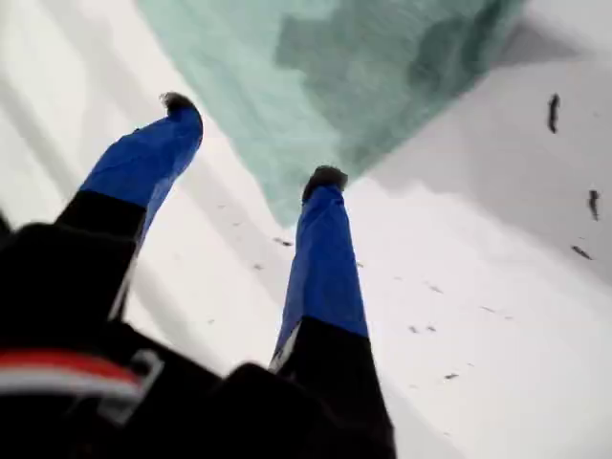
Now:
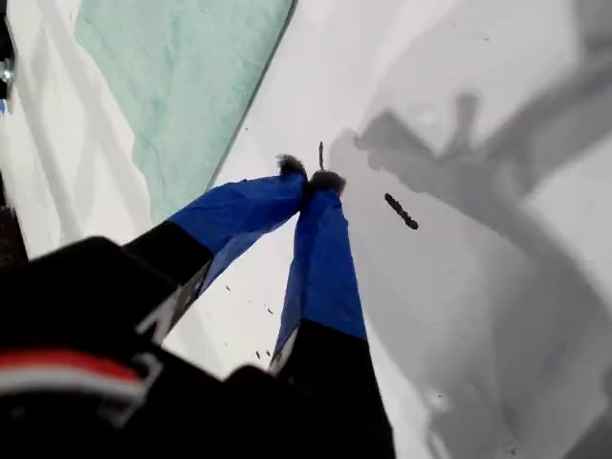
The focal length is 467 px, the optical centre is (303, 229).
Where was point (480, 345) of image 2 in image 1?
out of view
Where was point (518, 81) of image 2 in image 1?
out of view
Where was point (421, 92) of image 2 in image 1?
out of view
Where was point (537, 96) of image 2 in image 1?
out of view
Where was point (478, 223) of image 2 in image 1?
out of view
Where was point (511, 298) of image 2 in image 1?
out of view
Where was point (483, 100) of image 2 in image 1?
out of view
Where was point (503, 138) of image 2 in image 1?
out of view
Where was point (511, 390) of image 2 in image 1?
out of view
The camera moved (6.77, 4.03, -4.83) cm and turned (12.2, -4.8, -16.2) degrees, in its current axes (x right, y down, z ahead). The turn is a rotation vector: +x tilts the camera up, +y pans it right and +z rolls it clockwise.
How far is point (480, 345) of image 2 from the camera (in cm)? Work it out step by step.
Same point in image 1: out of view, so can't triangulate
Depth ≈ 14.8 cm
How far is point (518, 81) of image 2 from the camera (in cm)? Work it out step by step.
Same point in image 1: out of view, so can't triangulate
Depth ≈ 12.3 cm
